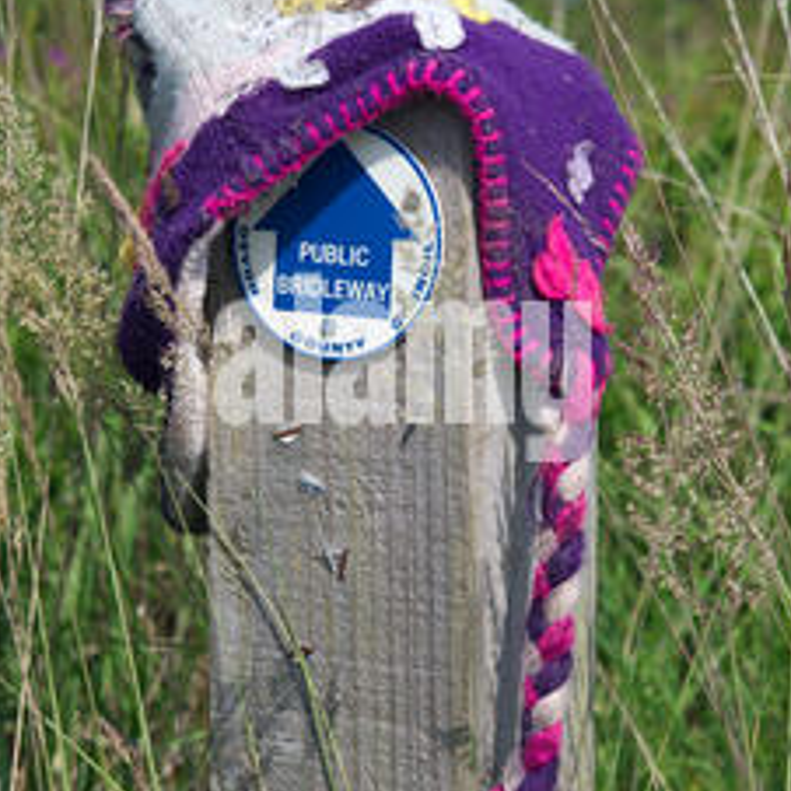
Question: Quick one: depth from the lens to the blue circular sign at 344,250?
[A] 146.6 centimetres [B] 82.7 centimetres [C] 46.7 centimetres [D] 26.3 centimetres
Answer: B

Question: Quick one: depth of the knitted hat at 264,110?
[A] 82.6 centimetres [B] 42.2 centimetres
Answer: A

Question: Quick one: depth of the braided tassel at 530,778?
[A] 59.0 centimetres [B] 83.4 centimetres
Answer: B

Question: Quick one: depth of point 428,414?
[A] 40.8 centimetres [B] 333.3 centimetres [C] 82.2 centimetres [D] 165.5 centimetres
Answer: C

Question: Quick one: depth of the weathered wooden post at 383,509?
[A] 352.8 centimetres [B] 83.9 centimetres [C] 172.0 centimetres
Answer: B

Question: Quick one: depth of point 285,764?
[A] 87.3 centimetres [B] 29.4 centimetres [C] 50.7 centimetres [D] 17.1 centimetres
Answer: A

